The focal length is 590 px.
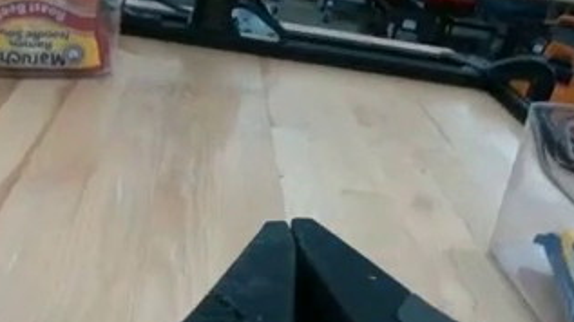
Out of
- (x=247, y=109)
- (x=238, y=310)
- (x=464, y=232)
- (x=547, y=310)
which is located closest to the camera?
(x=238, y=310)

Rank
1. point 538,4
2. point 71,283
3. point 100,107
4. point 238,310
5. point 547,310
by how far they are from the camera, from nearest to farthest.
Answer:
1. point 238,310
2. point 71,283
3. point 547,310
4. point 100,107
5. point 538,4

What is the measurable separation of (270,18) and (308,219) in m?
0.642

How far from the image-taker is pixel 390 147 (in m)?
0.554

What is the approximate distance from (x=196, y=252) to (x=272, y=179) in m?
0.114

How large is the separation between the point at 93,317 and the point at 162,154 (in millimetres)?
180

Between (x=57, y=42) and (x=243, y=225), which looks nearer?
(x=243, y=225)

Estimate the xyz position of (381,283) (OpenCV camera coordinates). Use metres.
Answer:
(0.012, 0.016, 0.080)

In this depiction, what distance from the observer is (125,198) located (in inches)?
15.29

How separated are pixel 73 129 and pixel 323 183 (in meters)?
0.204

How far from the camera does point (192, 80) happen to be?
0.602m

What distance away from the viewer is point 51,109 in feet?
1.563

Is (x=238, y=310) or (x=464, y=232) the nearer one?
(x=238, y=310)

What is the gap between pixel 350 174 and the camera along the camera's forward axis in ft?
1.602

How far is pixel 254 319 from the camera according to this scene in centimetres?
6.7

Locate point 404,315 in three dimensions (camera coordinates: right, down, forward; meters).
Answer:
(0.013, 0.018, 0.070)

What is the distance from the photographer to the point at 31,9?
0.488 metres

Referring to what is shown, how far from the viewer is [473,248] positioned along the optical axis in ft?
1.403

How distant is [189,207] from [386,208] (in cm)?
15.1

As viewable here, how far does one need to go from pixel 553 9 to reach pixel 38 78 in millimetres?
3110

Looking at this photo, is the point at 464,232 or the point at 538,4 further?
the point at 538,4

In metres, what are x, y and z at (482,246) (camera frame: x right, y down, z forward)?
(0.137, 0.061, 0.433)

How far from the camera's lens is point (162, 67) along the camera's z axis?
616mm
